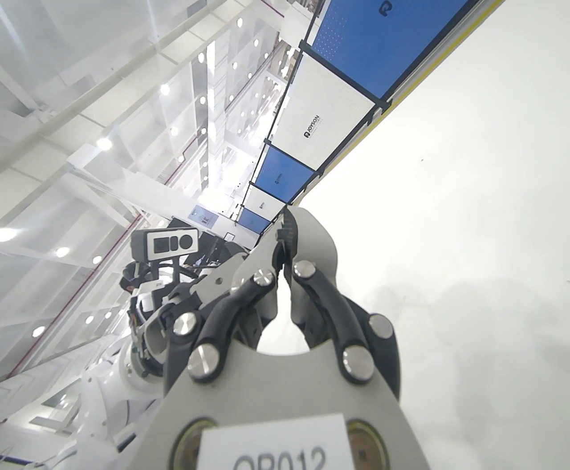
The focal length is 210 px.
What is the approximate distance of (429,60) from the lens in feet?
5.57

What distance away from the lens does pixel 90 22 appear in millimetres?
3691

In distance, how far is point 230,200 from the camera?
21.478 ft

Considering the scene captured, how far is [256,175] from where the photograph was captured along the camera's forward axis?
373.7cm

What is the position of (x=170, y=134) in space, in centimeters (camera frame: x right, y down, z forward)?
(-362.6, -279.6, 612.0)

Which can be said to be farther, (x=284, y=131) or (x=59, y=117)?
(x=59, y=117)

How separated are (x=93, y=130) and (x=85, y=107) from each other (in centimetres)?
50.3

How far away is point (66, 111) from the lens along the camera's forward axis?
12.706 feet

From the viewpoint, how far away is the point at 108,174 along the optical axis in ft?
15.76

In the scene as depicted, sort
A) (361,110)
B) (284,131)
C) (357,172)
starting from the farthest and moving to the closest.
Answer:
(284,131)
(361,110)
(357,172)

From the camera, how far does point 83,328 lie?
563.8 cm

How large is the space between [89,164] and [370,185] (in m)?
6.10

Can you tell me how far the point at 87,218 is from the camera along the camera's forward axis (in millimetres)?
5172

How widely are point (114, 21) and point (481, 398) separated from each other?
6.78 m

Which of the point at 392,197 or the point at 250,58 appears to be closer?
the point at 392,197

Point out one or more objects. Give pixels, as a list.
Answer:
- white label (276, 441)

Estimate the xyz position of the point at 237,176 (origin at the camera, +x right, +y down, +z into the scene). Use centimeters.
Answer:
(-166.3, -161.2, 661.9)

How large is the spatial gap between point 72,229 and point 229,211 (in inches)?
152.79
